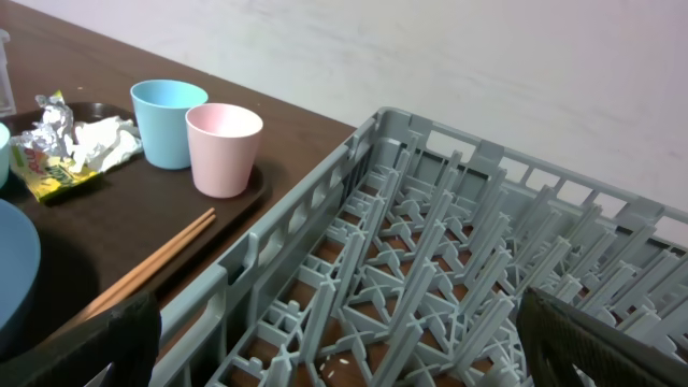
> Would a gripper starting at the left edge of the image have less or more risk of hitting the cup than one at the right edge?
more
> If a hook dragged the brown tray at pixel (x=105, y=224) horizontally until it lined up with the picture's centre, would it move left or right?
right
